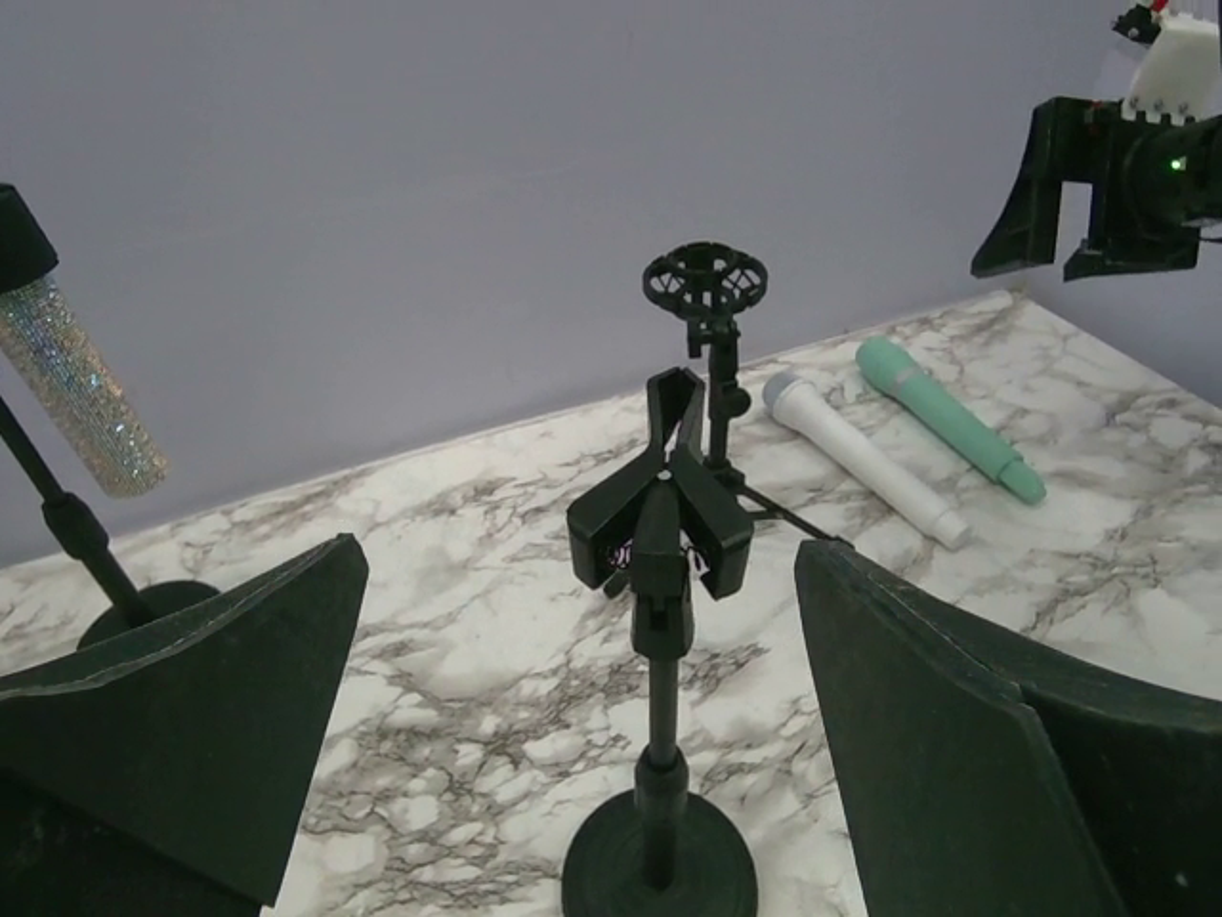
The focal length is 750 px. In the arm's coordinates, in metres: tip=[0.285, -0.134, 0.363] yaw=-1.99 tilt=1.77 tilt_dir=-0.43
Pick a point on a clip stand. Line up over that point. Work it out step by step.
Clip stand: pixel (655, 851)
Spot straight below the gripper: below the image
Gap right in the image ≈ 0.018 m
Gap up in the image ≈ 0.068 m
Image right, in the arm's axes = (cos(yaw), sin(yaw)) = (cos(-1.99), sin(-1.99)) = (-0.407, -0.913)
Image up, in the arm's axes = (-sin(yaw), cos(yaw)) = (0.913, -0.407)
Move = gap right × image right + gap up × image up = 0.018 × (-0.407, -0.913) + 0.068 × (0.913, -0.407) = (0.055, -0.044) m
Target = tip + move = (0.285, -0.134) + (0.055, -0.044) = (0.340, -0.178) m
Distance to move = √(0.055² + (-0.044)²) = 0.070 m
Lined up before the move (within 0.02 m)? 0.070 ≥ 0.02, so no
